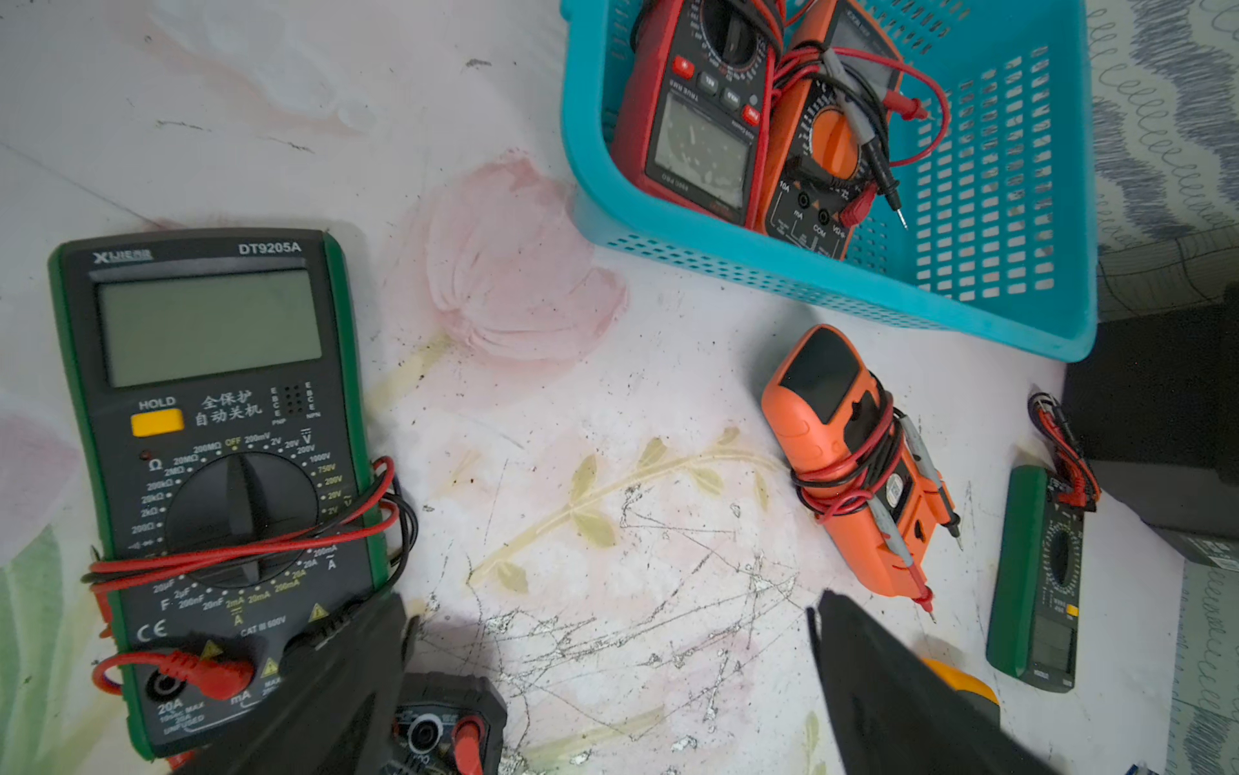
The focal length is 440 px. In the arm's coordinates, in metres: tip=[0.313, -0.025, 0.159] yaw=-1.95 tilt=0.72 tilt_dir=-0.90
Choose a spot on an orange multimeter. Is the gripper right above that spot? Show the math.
Orange multimeter: pixel (854, 447)
Where the gripper would land: (501, 521)
Gap right in the picture ≈ 0.199 m
Gap up in the picture ≈ 0.034 m
Picture right, in the arm's axes = (cos(yaw), sin(yaw)) = (cos(-1.95), sin(-1.95)) = (-0.370, -0.929)
Picture up, in the arm's axes = (-sin(yaw), cos(yaw)) = (0.929, -0.370)
Move = gap right × picture right + gap up × picture up = 0.199 × (-0.370, -0.929) + 0.034 × (0.929, -0.370) = (-0.042, -0.197) m
New position = tip + move = (0.313, -0.025) + (-0.042, -0.197) = (0.271, -0.222) m
Length of the move = √((-0.042)² + (-0.197)²) = 0.201 m
Lined up (within 0.02 m)? 0.201 ≥ 0.02, so no
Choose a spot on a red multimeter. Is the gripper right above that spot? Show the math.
Red multimeter: pixel (694, 111)
Where the gripper would land: (501, 521)
Gap right in the picture ≈ 0.079 m
Gap up in the picture ≈ 0.193 m
Picture right, in the arm's axes = (cos(yaw), sin(yaw)) = (cos(-1.95), sin(-1.95)) = (-0.370, -0.929)
Picture up, in the arm's axes = (-sin(yaw), cos(yaw)) = (0.929, -0.370)
Move = gap right × picture right + gap up × picture up = 0.079 × (-0.370, -0.929) + 0.193 × (0.929, -0.370) = (0.150, -0.145) m
New position = tip + move = (0.313, -0.025) + (0.150, -0.145) = (0.463, -0.170) m
Length of the move = √(0.150² + (-0.145)²) = 0.209 m
Lined up (within 0.02 m)? 0.209 ≥ 0.02, so no
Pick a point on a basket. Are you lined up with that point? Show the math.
Basket: pixel (987, 270)
Where the gripper would land: (501, 521)
Gap right in the picture ≈ 0.325 m
Gap up in the picture ≈ 0.151 m
Picture right, in the arm's axes = (cos(yaw), sin(yaw)) = (cos(-1.95), sin(-1.95)) = (-0.370, -0.929)
Picture up, in the arm's axes = (-sin(yaw), cos(yaw)) = (0.929, -0.370)
Move = gap right × picture right + gap up × picture up = 0.325 × (-0.370, -0.929) + 0.151 × (0.929, -0.370) = (0.020, -0.358) m
New position = tip + move = (0.313, -0.025) + (0.020, -0.358) = (0.333, -0.383) m
Length of the move = √(0.020² + (-0.358)²) = 0.359 m
Lined up (within 0.02 m)? 0.359 ≥ 0.02, so no
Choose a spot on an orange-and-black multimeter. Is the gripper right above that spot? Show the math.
Orange-and-black multimeter: pixel (815, 163)
Where the gripper would land: (501, 521)
Gap right in the picture ≈ 0.168 m
Gap up in the picture ≈ 0.192 m
Picture right, in the arm's axes = (cos(yaw), sin(yaw)) = (cos(-1.95), sin(-1.95)) = (-0.370, -0.929)
Picture up, in the arm's axes = (-sin(yaw), cos(yaw)) = (0.929, -0.370)
Move = gap right × picture right + gap up × picture up = 0.168 × (-0.370, -0.929) + 0.192 × (0.929, -0.370) = (0.116, -0.227) m
New position = tip + move = (0.313, -0.025) + (0.116, -0.227) = (0.429, -0.252) m
Length of the move = √(0.116² + (-0.227)²) = 0.255 m
Lined up (within 0.02 m)? 0.255 ≥ 0.02, so no
